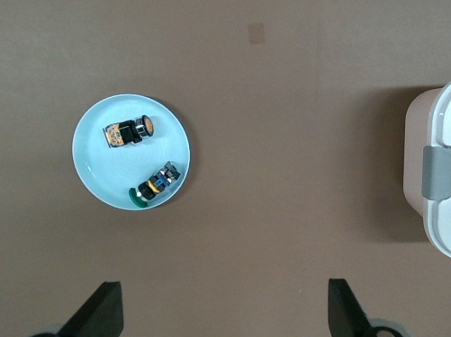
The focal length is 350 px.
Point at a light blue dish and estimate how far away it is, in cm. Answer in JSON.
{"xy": [107, 171], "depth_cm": 57.0}
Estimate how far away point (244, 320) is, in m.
0.611
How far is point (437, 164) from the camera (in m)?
0.399
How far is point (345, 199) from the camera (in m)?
0.571
